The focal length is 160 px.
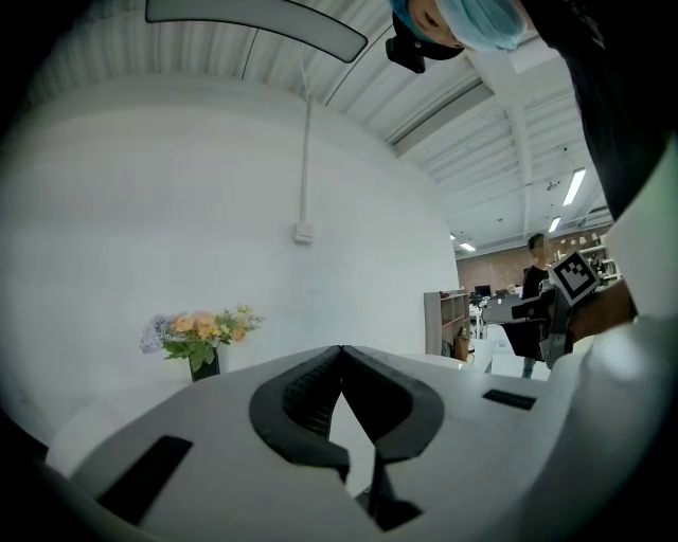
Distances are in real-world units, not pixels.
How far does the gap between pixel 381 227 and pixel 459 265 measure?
5.08 meters

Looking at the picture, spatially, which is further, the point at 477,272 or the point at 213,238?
the point at 477,272

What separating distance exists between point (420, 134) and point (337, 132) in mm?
935

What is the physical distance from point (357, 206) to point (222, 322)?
36.79 inches

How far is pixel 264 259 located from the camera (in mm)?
644

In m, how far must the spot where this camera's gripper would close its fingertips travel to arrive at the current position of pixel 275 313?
0.60

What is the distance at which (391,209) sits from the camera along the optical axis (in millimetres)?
1184

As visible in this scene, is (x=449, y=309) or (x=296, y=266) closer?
(x=296, y=266)

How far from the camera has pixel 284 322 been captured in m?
0.65

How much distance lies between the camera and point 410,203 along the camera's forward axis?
1.38 meters

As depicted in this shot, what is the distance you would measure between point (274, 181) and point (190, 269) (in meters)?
0.56

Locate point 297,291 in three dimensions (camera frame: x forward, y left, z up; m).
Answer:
(0.699, 0.184, -0.100)

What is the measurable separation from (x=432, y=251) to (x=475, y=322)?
9.221 feet

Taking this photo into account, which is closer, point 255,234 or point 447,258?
point 255,234

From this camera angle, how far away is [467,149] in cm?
136.7

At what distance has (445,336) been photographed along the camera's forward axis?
1.11 m

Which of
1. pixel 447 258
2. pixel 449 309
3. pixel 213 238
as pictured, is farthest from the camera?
pixel 447 258

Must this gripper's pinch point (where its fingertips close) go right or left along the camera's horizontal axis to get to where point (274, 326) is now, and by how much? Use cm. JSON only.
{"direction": "left", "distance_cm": 27.3}

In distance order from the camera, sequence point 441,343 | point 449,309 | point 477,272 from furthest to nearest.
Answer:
point 477,272 > point 449,309 > point 441,343

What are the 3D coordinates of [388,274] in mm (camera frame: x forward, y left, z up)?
(1028, -331, -35)

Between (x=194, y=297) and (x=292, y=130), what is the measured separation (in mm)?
1089

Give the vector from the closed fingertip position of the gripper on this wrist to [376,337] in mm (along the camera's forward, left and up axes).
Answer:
(783, -220, -350)

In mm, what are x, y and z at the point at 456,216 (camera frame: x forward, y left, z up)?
(2833, -2481, 1118)

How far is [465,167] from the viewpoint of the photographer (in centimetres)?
164.8

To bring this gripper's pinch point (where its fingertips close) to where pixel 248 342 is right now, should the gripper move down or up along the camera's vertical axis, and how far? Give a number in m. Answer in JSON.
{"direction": "down", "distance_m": 0.239}

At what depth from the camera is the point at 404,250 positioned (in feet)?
3.85

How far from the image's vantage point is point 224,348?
0.50m
